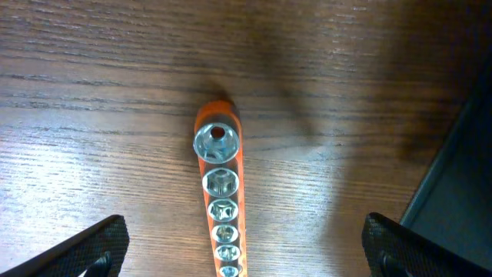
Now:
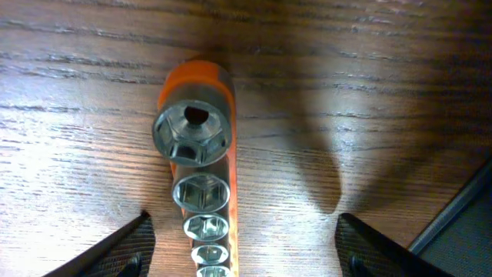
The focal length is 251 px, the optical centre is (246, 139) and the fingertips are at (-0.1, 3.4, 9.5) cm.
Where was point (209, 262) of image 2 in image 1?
[224, 241]
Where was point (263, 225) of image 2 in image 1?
[264, 222]
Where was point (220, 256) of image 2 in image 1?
[232, 235]
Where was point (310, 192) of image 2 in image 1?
[299, 194]
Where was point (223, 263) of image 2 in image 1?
[234, 242]
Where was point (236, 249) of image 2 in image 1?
[244, 238]
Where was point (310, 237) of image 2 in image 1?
[303, 234]
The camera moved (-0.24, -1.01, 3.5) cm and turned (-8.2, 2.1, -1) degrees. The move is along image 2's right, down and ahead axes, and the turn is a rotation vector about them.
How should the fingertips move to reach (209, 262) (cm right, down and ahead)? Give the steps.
In image 1: (224, 241)
Lens distortion: small
Corrected for the turn = (224, 241) rotated by (8.2, -2.1, 1) degrees = (214, 201)
Disparity in y = 201 - 262 = -61 px
Pixels from centre = 201 - 139 = 62 px
Depth = (focal length * move down - pixels from centre * move ahead) / disparity = (251 * (-1.01) - 62 * 3.5) / (-61) = (-253.51 - 217) / (-61) = -470.51 / (-61) = 7.7 cm
Right of the camera = (x - centre x) * depth / focal length = (209 - 246) * 7.7 / 251 = -1.1 cm
Down from the camera = (y - centre y) * depth / focal length = (262 - 139) * 7.7 / 251 = 3.8 cm
From the fingertips = (right, down, depth) - fingertips = (-1.1, 3.8, 7.7) - (-0.1, 3.4, 9.5) = (-1.0, 0.4, -1.8) cm
Between the fingers? yes
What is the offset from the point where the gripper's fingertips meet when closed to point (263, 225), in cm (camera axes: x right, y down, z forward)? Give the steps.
In image 1: (264, 222)
Lens distortion: small
Corrected for the turn = (264, 222) rotated by (8.2, -2.1, 1) degrees = (253, 184)
Disparity in y = 184 - 225 = -41 px
Pixels from centre = 184 - 139 = 45 px
Depth = (focal length * move down - pixels from centre * move ahead) / disparity = (251 * (-1.01) - 45 * 3.5) / (-41) = (-253.51 - 157.5) / (-41) = -411.01 / (-41) = 10.0 cm
Right of the camera = (x - centre x) * depth / focal length = (263 - 246) * 10.0 / 251 = 0.7 cm
Down from the camera = (y - centre y) * depth / focal length = (225 - 139) * 10.0 / 251 = 3.4 cm
From the fingertips = (right, down, depth) - fingertips = (0.7, 3.4, 10.0) - (-0.1, 3.4, 9.5) = (0.8, 0.0, 0.5) cm
Between the fingers? yes
